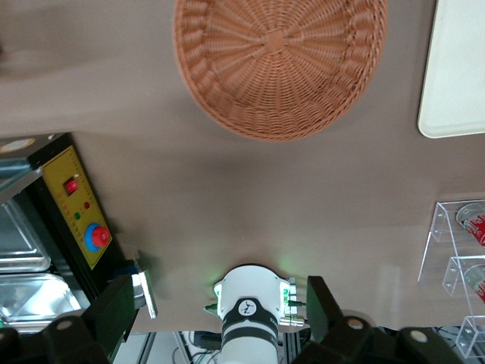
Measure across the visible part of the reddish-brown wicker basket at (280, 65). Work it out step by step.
True size ~ 28.2 cm
Opposite edges: (179, 70), (374, 70)
Size in the image = 374 - 179 = 195 px
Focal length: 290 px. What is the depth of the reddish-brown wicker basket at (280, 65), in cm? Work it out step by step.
Distance from the camera = focal length * true size / size in the image = 290 * 28.2 / 195 = 41.9 cm
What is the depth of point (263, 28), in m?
0.438
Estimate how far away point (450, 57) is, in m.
0.453
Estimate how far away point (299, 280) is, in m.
0.720
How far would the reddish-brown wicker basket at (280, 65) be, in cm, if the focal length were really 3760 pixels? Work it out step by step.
Distance from the camera = focal length * true size / size in the image = 3760 * 28.2 / 195 = 543.8 cm
